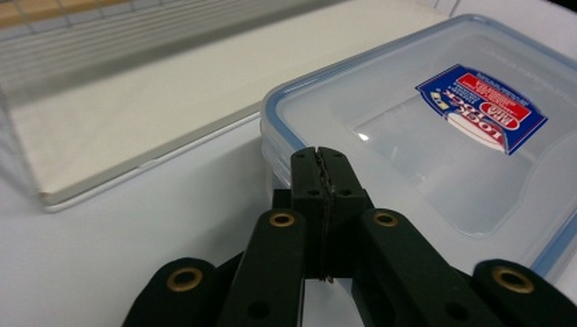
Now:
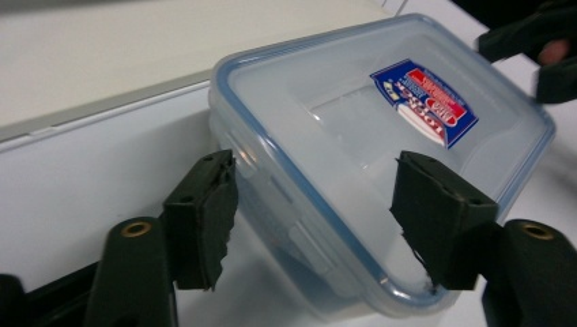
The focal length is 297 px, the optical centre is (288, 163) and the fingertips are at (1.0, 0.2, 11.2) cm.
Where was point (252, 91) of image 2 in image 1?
[298, 117]
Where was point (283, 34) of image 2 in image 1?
[333, 54]
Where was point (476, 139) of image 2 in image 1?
[547, 141]
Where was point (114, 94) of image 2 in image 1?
[197, 127]
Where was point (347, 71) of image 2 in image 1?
[391, 86]
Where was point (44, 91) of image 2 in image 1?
[146, 131]
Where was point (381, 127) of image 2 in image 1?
[431, 139]
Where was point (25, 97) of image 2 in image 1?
[133, 138]
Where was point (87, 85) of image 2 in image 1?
[177, 122]
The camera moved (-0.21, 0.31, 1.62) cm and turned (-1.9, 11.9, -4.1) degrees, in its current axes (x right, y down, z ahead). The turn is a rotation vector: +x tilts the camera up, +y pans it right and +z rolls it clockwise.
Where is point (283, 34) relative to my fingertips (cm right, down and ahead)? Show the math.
Same point in image 1: (333, 54)
Lens distortion: small
Corrected for the turn = (333, 54) rotated by (1.9, -11.9, 4.1) degrees = (279, 45)
Shift in y = 45 − 34 = 11 px
Pixels from centre = 45 − 163 = -118 px
Depth = (focal length × move down − pixels from centre × move ahead) / shift = (297 × 0.31 − (-118) × 1.62) / 11 = (92.07 − (-191.16)) / 11 = 283.23 / 11 = 25.7 cm
Right of the camera = (x − centre x) × depth / focal length = (283 − 288) × 25.7 / 297 = -0.4 cm
Down from the camera = (y − centre y) × depth / focal length = (34 − 163) × 25.7 / 297 = -11.2 cm
Offset = (right, down, depth) − fingertips = (-0.4, -11.2, 25.7) − (1.0, 0.2, 11.2) = (-1.4, -11.4, 14.5) cm
Between the fingers? no
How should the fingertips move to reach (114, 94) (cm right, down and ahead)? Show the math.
Same point in image 1: (197, 127)
Lens distortion: small, but the point shifts too little to triangulate reliably
Estimated depth ≈ 16.9 cm
Right of the camera = (x − centre x) × depth / focal length = (114 − 288) × 16.9 / 297 = -9.9 cm
Down from the camera = (y − centre y) × depth / focal length = (94 − 163) × 16.9 / 297 = -3.9 cm
Offset = (right, down, depth) − fingertips = (-9.9, -3.9, 16.9) − (1.0, 0.2, 11.2) = (-10.9, -4.1, 5.7) cm
Between the fingers? no
